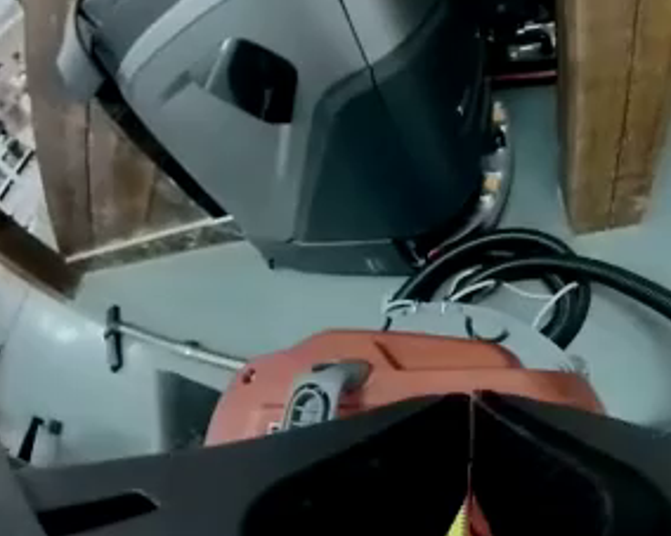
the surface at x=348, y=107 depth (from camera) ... 46.4 centimeters
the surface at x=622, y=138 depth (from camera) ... 42.7 centimeters
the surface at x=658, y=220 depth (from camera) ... 57.4 centimeters
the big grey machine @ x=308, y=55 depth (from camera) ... 40.3 centimeters
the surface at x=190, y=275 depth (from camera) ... 116.9 centimeters
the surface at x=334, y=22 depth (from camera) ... 36.1 centimeters
